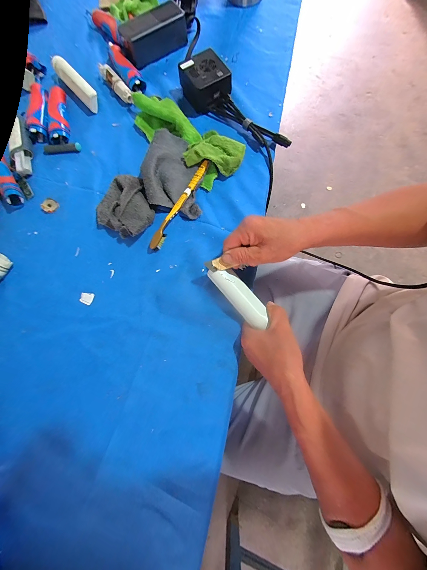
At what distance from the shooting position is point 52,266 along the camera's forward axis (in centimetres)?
37.6

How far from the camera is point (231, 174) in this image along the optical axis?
0.397 metres

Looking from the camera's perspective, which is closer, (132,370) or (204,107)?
(132,370)

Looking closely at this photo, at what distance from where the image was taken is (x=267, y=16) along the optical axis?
48.3 centimetres

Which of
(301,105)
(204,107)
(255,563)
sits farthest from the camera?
(301,105)

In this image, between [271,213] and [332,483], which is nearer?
[332,483]

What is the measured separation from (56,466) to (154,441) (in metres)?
0.140

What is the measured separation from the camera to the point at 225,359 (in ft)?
1.103

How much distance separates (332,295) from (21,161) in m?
0.625

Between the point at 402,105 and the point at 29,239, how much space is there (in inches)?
66.01

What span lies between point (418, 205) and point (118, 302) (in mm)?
450

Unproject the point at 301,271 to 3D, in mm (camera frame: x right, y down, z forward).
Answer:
(179, -27, 446)

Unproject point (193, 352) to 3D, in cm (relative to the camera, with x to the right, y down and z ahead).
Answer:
(-3.1, 10.4, 34.1)

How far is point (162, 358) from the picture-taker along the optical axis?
1.113 feet

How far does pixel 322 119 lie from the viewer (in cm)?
114.0

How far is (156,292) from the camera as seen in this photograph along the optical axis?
14.15 inches

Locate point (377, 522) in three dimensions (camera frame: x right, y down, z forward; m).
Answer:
(0.171, 0.247, 0.230)

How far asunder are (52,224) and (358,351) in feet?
1.771

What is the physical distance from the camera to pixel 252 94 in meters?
0.441

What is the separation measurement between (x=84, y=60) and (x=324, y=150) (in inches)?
42.20

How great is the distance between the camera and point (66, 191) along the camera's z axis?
405 millimetres

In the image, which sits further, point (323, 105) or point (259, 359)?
point (323, 105)

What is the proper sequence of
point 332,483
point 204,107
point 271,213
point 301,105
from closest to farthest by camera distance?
point 332,483 → point 204,107 → point 271,213 → point 301,105
